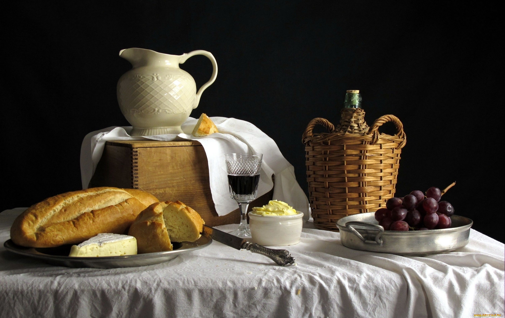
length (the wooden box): 353 millimetres
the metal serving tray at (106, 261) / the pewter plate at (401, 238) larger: the metal serving tray
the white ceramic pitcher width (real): 202 millimetres
